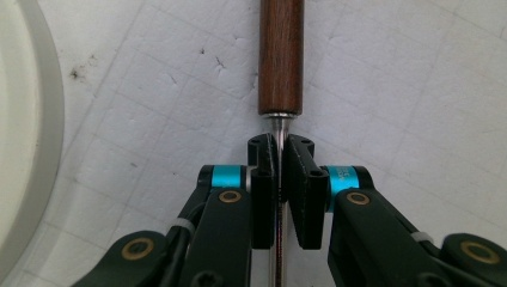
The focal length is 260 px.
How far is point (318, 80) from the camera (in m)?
0.113
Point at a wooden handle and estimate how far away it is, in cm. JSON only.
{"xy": [282, 12], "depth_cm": 8.6}
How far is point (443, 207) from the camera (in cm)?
11.5
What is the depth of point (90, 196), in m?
0.103
